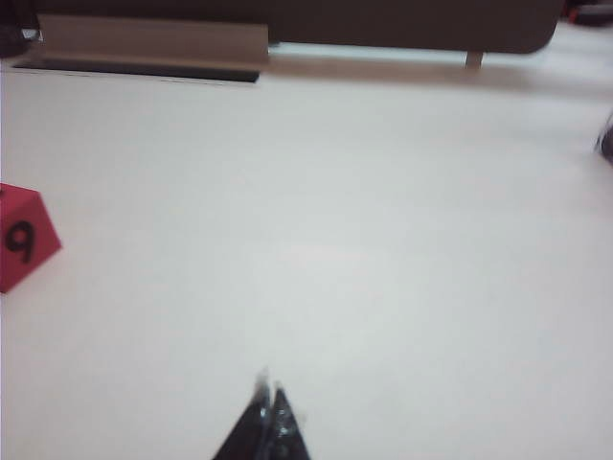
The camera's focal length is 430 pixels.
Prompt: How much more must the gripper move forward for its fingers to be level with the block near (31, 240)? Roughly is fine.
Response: 7 inches

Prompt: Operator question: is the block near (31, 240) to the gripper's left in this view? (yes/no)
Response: yes

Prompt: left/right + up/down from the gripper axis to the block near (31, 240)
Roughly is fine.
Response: 7 inches left / 3 inches down

